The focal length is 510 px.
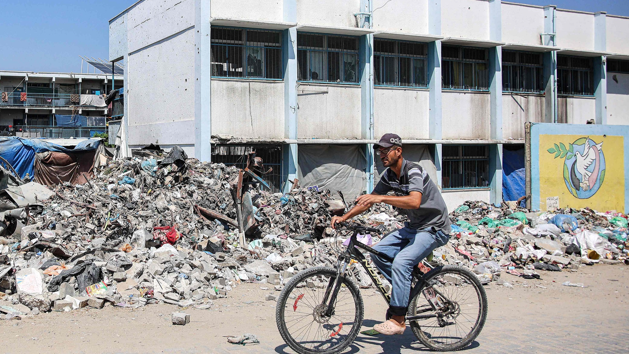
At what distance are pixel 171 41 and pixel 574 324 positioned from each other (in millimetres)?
14074

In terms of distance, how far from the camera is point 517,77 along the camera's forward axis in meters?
19.6

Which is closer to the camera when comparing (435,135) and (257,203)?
(257,203)

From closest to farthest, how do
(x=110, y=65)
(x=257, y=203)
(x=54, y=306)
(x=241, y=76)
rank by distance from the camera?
(x=54, y=306) < (x=257, y=203) < (x=241, y=76) < (x=110, y=65)

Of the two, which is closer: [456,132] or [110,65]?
[456,132]

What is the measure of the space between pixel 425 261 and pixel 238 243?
5756 mm

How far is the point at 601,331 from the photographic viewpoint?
5.63 m

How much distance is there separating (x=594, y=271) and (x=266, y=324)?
23.6ft

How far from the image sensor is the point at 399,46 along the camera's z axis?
1745cm

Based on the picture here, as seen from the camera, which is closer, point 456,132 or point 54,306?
point 54,306

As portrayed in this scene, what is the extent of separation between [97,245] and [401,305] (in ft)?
20.5

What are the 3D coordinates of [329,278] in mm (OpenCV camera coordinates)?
(135, 896, 4465)

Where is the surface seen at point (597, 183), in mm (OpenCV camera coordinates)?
(9312, 208, 16641)

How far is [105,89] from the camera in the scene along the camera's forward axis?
174 feet

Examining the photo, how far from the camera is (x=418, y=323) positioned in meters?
4.70

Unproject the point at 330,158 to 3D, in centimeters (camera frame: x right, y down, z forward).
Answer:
(52, -61, 1630)

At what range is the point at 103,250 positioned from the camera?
8.34m

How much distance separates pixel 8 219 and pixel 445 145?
1385 cm

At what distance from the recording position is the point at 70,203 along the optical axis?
475 inches

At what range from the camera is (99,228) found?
10297 mm

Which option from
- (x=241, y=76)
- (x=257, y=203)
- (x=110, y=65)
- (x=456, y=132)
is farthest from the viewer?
(x=110, y=65)

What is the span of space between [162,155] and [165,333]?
10159mm

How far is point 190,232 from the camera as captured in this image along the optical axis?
10.3 metres
